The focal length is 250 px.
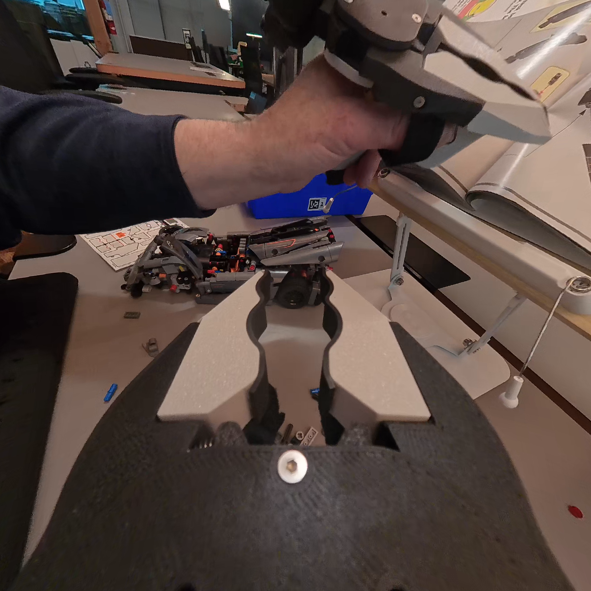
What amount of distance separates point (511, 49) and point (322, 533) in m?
0.38

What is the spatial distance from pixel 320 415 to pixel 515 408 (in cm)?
22.9

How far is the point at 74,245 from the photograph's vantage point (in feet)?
1.28

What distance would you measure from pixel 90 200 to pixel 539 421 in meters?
0.51

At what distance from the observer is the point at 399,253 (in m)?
0.35

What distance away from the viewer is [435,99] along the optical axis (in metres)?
0.14

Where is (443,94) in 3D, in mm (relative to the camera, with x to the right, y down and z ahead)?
(79, -107, 132)

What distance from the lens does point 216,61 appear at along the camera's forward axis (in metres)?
3.78

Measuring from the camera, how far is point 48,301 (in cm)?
28.8

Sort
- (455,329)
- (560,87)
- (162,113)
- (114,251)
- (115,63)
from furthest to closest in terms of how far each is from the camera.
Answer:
(115,63)
(162,113)
(114,251)
(455,329)
(560,87)

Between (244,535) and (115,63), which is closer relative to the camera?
(244,535)

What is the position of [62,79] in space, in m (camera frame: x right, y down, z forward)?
(-1.122, -1.038, 1.192)

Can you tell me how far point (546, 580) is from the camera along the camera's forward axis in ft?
0.13

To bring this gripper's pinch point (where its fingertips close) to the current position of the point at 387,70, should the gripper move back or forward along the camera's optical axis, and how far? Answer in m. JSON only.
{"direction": "back", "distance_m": 0.022}

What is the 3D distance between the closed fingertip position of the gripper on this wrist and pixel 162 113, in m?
1.20

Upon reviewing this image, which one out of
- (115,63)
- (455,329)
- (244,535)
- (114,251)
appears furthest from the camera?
(115,63)

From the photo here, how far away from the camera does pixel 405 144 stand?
16.6 cm

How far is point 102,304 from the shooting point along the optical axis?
317 millimetres

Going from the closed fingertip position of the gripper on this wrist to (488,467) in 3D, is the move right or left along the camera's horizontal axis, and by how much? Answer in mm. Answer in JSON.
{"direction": "right", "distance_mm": 41}

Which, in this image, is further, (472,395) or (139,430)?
(472,395)

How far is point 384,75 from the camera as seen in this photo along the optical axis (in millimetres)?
132

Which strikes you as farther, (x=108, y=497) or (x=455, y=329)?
(x=455, y=329)

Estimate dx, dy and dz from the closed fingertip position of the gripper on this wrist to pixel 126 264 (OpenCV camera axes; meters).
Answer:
(-0.255, -0.031, 0.220)

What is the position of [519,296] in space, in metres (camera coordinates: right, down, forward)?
(0.191, 0.001, 0.212)

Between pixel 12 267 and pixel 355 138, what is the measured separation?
491 mm

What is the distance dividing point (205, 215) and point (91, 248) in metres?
0.28

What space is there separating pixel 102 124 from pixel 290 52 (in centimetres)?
159.4
